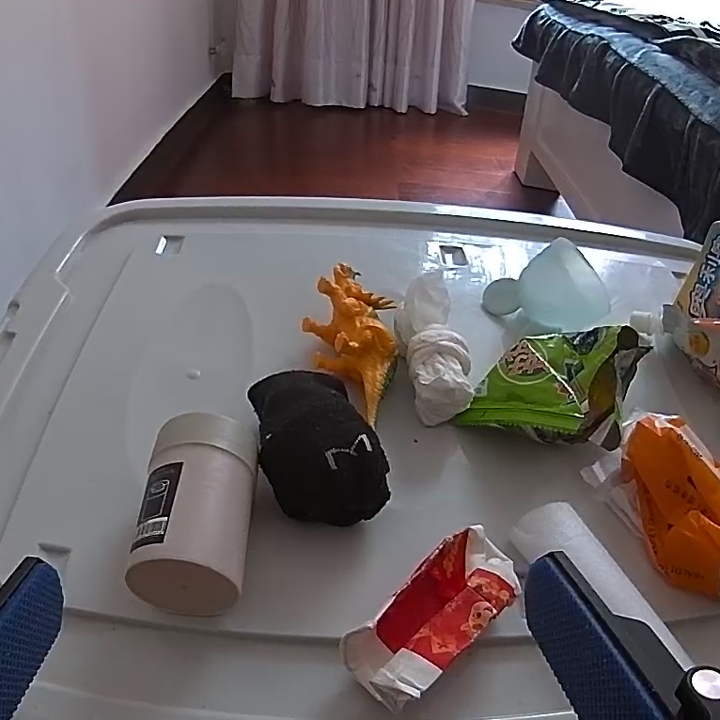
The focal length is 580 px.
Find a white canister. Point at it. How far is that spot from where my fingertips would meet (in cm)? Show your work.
Where the fingertips would meet: at (295, 555), depth ≈ 13.1 cm
White canister: at (190, 514), depth ≈ 21.6 cm
Forward = object depth − fingertip depth = 21.6 − 13.1 = 8.5 cm
Right of the fingertips ≈ -4.0 cm
Down from the fingertips ≈ 0.7 cm
Total distance = √(forward² + right² + down²) = √(8.5² + (-4.0)² + 0.7²) = 9.4 cm
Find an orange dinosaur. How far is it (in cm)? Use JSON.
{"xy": [354, 336], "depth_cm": 32.9}
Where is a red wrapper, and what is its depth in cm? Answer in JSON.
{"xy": [434, 608], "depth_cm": 22.1}
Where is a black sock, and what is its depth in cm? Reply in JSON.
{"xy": [321, 453], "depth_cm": 24.2}
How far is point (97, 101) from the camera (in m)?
0.969
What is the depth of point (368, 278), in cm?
41.6
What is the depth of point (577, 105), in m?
0.839
